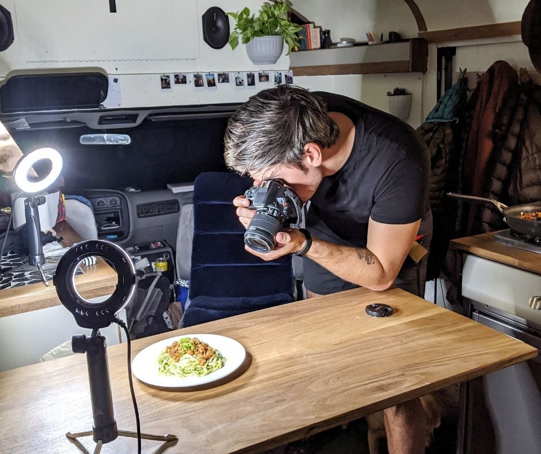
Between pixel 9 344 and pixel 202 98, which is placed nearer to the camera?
pixel 9 344

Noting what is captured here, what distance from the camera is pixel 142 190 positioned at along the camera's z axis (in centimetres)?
319

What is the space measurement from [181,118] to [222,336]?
2118 mm

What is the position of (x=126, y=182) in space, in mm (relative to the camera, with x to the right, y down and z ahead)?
(-821, -255, 3264)

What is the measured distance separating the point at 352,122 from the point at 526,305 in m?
0.87

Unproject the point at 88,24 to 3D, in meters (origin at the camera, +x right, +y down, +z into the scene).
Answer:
(-0.97, -1.07, 3.02)

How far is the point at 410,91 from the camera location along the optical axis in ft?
10.2

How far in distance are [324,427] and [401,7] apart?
8.31 ft

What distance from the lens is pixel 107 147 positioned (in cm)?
317

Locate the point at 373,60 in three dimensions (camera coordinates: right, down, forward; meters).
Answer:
(0.56, -0.91, 3.11)

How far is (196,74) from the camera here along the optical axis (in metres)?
3.44

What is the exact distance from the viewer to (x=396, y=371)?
130 centimetres

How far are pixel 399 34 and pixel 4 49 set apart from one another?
2016 millimetres

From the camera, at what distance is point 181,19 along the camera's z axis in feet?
10.8

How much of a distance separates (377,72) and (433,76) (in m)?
0.30

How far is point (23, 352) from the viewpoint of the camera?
1972 mm

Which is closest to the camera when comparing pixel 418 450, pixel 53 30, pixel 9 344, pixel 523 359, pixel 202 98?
pixel 523 359

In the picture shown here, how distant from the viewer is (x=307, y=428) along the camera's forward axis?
112cm

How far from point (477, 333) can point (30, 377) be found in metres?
1.11

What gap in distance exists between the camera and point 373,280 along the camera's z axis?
169cm

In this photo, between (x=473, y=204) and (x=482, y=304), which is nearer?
(x=482, y=304)

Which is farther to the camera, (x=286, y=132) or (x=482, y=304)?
(x=482, y=304)

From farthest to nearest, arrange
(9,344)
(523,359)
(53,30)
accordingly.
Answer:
(53,30)
(9,344)
(523,359)
